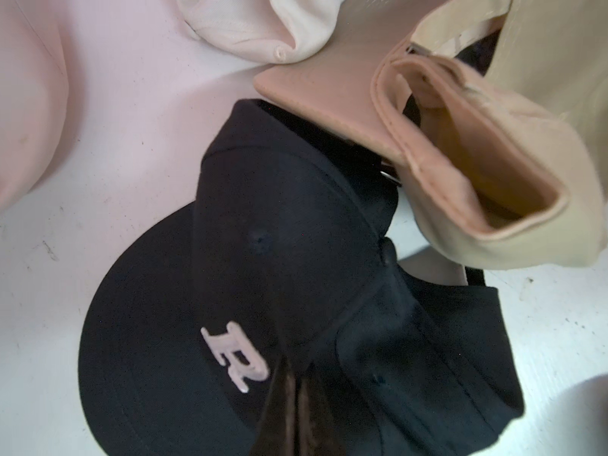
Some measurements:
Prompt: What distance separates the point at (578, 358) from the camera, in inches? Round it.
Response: ~7 in

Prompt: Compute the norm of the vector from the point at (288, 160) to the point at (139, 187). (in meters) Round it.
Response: ~0.14 m

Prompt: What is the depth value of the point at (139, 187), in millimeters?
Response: ~175 mm

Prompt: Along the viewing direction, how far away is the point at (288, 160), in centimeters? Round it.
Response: ~9 cm

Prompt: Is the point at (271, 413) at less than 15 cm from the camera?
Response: yes

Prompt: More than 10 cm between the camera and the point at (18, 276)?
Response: yes

